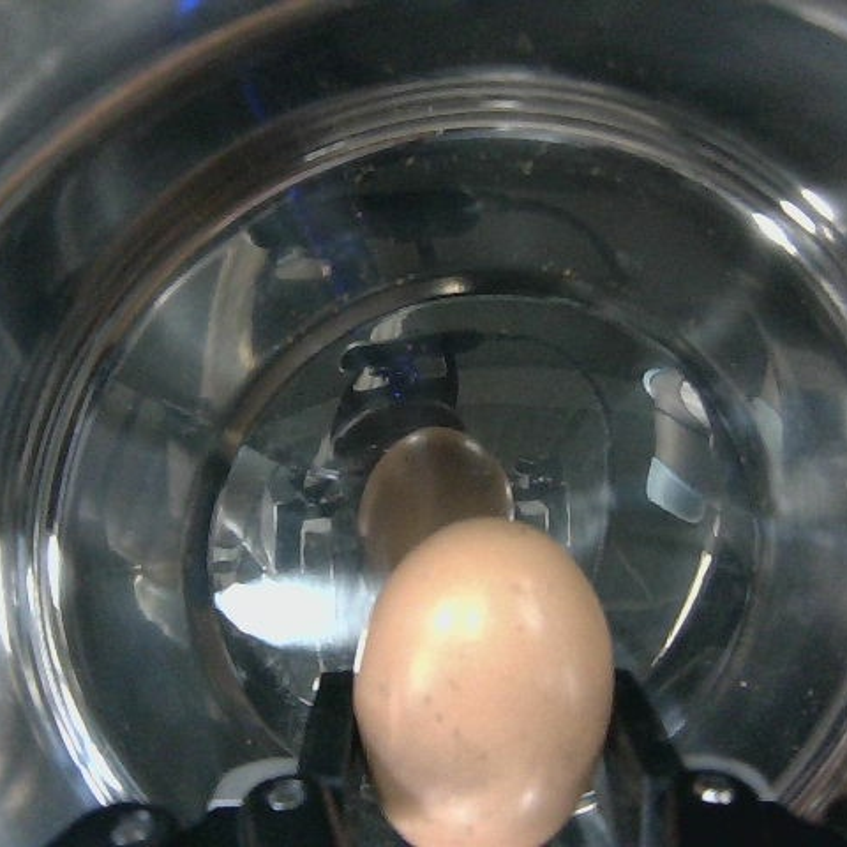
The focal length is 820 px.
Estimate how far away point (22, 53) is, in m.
0.117
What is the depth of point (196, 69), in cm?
14.0
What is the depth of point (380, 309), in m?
0.205
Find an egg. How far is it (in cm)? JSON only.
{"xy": [486, 660], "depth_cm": 12.6}
